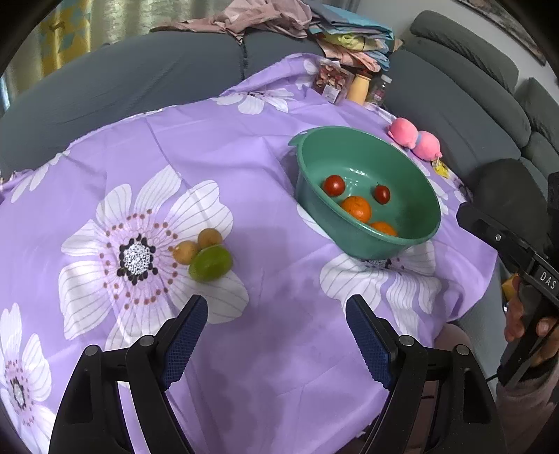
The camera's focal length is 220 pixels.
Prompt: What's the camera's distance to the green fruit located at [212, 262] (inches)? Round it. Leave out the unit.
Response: 8

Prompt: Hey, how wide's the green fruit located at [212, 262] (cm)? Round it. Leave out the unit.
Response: 3

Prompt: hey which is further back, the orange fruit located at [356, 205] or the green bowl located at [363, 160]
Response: green bowl

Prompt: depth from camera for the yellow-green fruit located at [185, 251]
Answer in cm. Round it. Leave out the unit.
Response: 20

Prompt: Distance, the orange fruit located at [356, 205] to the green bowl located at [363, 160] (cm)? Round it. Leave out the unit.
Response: 12

